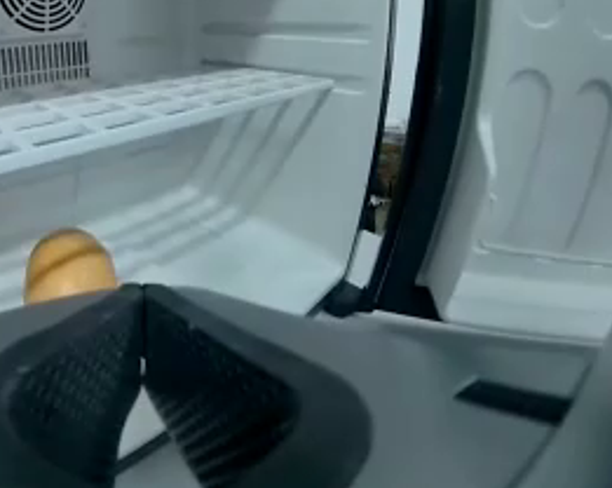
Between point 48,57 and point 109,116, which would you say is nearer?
point 109,116

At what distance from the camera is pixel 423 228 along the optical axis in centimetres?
32.4

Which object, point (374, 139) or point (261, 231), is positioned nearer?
point (374, 139)

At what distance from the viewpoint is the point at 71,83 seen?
233 mm

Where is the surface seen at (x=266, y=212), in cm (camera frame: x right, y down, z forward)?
(-4.1, -3.2, 38.9)

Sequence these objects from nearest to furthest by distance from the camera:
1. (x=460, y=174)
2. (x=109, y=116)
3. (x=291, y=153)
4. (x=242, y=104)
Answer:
(x=109, y=116) → (x=242, y=104) → (x=460, y=174) → (x=291, y=153)

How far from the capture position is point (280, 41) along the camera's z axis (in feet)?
0.951

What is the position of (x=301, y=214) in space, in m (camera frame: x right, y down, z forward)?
(-0.004, -0.028, 0.368)

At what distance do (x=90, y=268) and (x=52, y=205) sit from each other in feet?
0.436

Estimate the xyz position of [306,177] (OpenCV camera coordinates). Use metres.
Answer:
(0.002, -0.061, 0.347)

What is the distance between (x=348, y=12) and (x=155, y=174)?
26.0 centimetres

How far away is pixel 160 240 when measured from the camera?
1.122 feet

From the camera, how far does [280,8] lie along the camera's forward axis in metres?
0.273

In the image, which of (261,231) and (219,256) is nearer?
(219,256)

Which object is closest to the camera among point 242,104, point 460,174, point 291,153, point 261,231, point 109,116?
point 109,116

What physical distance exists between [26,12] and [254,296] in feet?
1.005

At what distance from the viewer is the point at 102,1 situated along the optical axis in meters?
0.220

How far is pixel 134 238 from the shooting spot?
33.3cm

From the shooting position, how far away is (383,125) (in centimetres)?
30.0

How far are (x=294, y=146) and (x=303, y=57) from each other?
8.3 centimetres

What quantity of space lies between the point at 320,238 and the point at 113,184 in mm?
215

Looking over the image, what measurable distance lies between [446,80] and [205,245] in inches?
10.01

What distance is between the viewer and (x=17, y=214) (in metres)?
0.248
